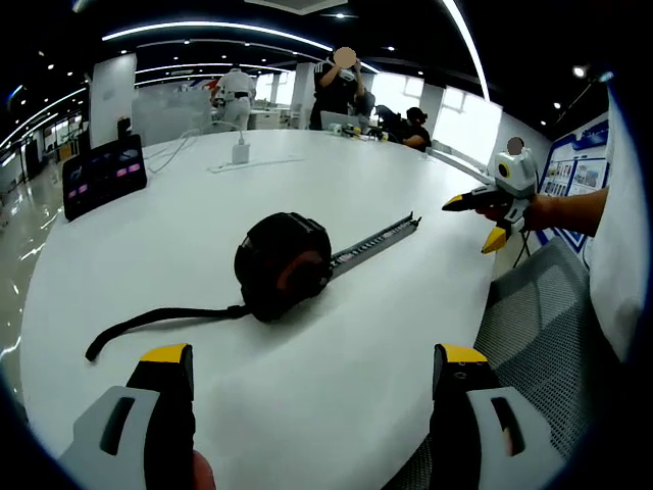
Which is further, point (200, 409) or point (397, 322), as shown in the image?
point (397, 322)

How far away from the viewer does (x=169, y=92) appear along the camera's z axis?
0.657 metres

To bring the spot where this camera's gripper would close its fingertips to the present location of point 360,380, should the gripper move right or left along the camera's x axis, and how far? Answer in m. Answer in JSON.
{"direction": "right", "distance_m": 0.030}

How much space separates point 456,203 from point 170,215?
466 mm

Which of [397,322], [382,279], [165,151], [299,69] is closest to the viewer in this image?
[397,322]

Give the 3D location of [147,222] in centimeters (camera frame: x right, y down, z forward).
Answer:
(-27.6, -4.2, 26.2)

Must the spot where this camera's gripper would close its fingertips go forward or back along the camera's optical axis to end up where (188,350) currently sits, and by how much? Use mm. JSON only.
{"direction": "back", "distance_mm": 28}

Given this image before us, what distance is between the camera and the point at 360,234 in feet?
1.088

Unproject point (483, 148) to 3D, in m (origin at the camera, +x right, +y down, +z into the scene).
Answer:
(3.660, -2.239, 3.412)

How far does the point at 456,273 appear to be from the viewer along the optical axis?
0.295m

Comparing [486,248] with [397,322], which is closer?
[397,322]

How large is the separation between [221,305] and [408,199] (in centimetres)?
48.7

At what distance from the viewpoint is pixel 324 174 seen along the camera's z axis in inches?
21.24

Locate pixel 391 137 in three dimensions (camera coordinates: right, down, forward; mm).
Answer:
(668, -1039, 1751)

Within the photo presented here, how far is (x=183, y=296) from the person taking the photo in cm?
18.3

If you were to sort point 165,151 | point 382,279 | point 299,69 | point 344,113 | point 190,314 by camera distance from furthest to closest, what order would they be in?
point 299,69, point 344,113, point 165,151, point 382,279, point 190,314

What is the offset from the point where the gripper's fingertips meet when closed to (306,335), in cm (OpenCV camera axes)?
(-1.5, 1.9, 6.6)

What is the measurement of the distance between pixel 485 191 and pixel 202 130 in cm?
121.2

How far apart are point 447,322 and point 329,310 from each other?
145 millimetres

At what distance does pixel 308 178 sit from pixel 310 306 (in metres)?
0.364

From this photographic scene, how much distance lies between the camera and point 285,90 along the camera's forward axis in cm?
506.8

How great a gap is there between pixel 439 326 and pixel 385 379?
99mm

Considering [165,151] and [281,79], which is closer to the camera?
[165,151]

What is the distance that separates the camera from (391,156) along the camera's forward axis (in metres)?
0.990

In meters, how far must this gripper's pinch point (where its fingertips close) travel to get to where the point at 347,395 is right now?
0.066

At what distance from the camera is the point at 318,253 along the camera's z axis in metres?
0.177

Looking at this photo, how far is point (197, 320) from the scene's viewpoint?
0.168 meters
